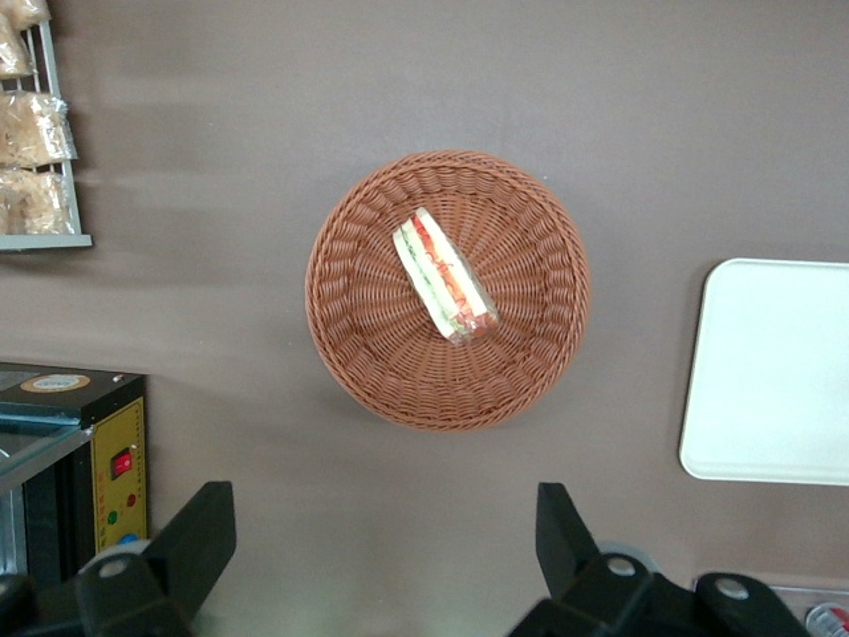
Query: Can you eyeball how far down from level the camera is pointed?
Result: 80 deg.
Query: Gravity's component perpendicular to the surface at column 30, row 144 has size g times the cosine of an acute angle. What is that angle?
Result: 5 deg.
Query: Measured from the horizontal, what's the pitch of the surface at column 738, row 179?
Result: 0 deg.
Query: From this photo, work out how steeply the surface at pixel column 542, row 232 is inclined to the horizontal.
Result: 61 deg.
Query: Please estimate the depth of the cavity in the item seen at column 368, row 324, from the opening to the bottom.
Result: 46 mm.
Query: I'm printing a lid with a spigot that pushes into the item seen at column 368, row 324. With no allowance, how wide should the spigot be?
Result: 274 mm.
